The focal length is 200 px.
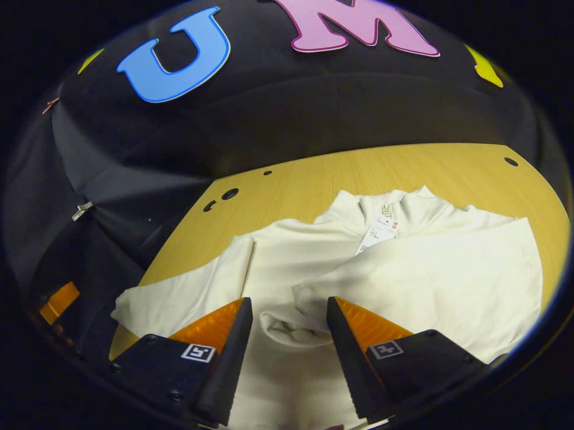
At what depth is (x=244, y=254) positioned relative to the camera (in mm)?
289

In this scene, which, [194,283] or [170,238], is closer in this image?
[194,283]

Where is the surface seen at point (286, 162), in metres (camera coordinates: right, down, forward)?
(0.000, -0.180, 0.563)

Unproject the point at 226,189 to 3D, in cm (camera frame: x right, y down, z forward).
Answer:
(-18.3, -9.0, 55.5)

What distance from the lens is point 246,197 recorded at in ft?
1.56

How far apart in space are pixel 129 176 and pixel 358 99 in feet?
2.40

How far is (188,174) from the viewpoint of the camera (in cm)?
55.4

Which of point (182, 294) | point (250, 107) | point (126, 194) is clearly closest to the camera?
point (182, 294)

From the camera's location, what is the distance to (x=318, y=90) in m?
0.34

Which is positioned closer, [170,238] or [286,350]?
[286,350]

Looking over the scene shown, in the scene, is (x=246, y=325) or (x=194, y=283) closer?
(x=246, y=325)

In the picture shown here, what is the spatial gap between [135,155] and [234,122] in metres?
0.35

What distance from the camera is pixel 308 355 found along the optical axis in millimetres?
147

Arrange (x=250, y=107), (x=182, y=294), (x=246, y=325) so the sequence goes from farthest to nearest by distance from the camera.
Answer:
(x=250, y=107), (x=182, y=294), (x=246, y=325)

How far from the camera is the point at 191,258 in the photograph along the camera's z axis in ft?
1.15

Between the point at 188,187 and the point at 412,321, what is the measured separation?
2.283ft

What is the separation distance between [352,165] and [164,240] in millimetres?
770

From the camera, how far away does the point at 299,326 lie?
0.580 ft

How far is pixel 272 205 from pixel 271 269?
0.18 m

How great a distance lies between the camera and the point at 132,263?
60.3 cm

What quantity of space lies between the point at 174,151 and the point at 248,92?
0.951 feet

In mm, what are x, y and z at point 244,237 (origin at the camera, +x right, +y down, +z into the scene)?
(-72, 44, 321)

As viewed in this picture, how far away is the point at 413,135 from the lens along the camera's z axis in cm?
41.3
